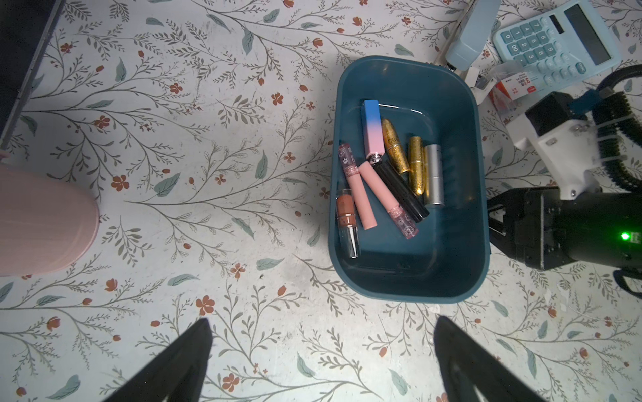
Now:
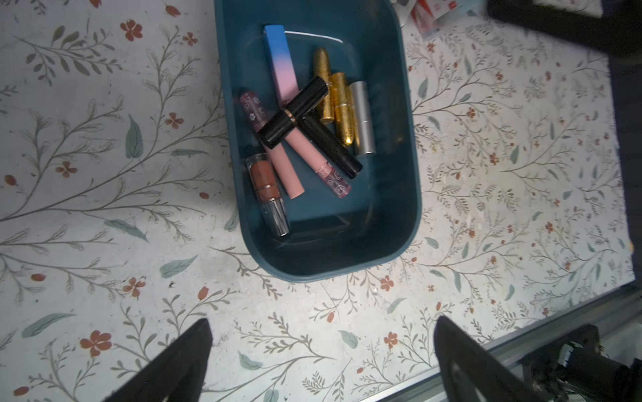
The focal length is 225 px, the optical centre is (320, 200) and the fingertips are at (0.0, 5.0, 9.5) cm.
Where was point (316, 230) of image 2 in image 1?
[381, 262]
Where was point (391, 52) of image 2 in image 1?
[467, 123]
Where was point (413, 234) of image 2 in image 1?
[476, 286]
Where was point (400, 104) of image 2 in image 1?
[472, 166]
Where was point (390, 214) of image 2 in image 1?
[453, 262]
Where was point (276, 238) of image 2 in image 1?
[346, 259]
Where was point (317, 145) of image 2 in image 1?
[390, 188]
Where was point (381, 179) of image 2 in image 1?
[447, 230]
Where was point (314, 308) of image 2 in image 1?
[369, 336]
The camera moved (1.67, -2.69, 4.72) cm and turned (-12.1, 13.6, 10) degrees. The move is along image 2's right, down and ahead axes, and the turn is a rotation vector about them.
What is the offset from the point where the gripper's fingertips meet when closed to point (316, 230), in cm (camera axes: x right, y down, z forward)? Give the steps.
Same point in image 1: (381, 262)
Lens distortion: small, but non-square pixels can throw off triangulation
Depth ~ 24.5 cm
Right of the camera ~ -0.4 cm
Down from the camera ~ 3.0 cm
Offset = (right, down, depth) - fingertips = (-0.4, 3.0, 24.5) - (0.0, 5.0, 9.5) = (-0.4, -2.0, 15.0) cm
Would the fingertips close on that exact spot? no
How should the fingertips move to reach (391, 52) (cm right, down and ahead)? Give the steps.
Same point in image 1: (467, 123)
Lens distortion: small
With the camera's turn undone = (467, 123) rotated by (12.1, -13.6, -10) degrees = (392, 57)
Disparity in y = 57 - 52 = 5 px, too small to triangulate
Depth ~ 22.1 cm
Right of the camera ~ 7.0 cm
Down from the camera ~ -13.7 cm
Offset = (right, down, depth) - fingertips = (7.0, -13.7, 22.1) - (0.0, 5.0, 9.5) = (7.0, -18.7, 12.6) cm
Would the fingertips close on that exact spot? no
